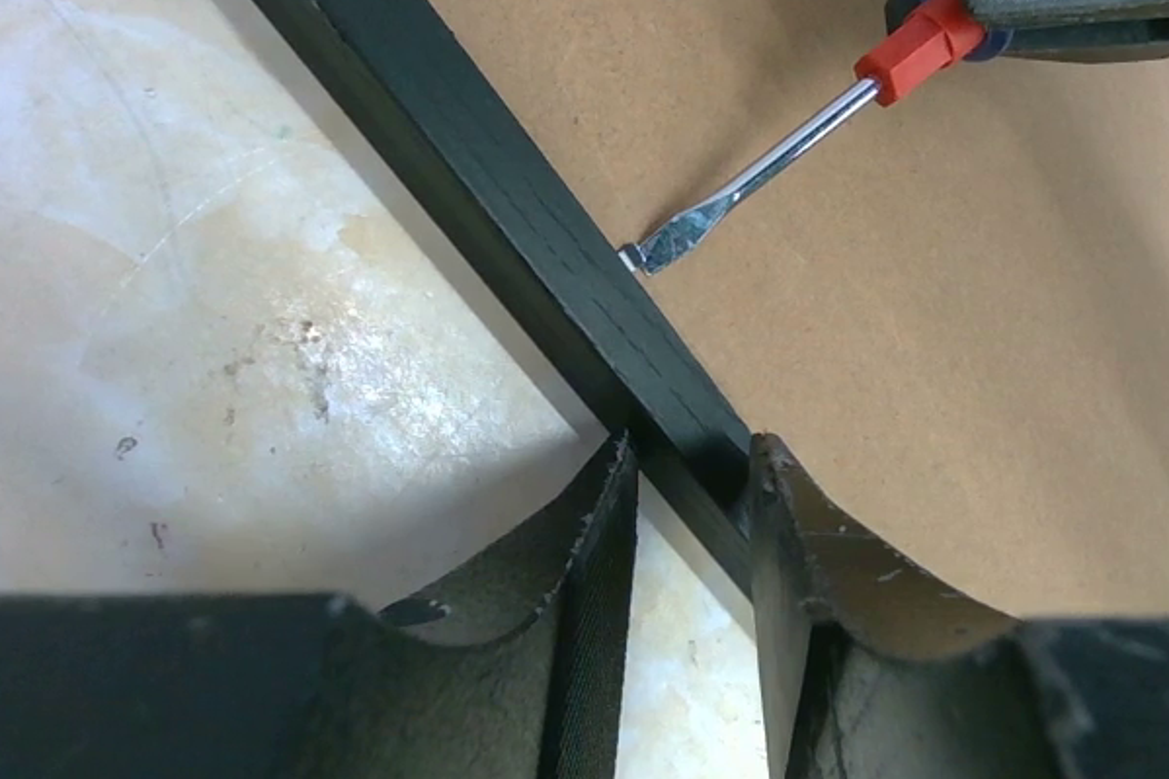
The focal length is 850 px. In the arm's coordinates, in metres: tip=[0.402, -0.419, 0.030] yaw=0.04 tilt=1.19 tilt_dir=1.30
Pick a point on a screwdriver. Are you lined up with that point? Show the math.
Screwdriver: pixel (937, 34)
Going straight down, the gripper lands at: (691, 455)
Error right in the image ≈ 0.032 m
Error up in the image ≈ 0.078 m
Image right, in the arm's axes = (cos(yaw), sin(yaw)) = (cos(0.04), sin(0.04)) = (0.999, 0.040)
Image up, in the arm's axes = (-sin(yaw), cos(yaw)) = (-0.040, 0.999)
Move = error right × image right + error up × image up = 0.032 × (0.999, 0.040) + 0.078 × (-0.040, 0.999) = (0.029, 0.079) m
Goal = tip + move = (0.402, -0.419) + (0.029, 0.079) = (0.431, -0.340) m
Length of the move = √(0.029² + 0.079²) = 0.084 m
Lined up (within 0.02 m)? 0.084 ≥ 0.02, so no
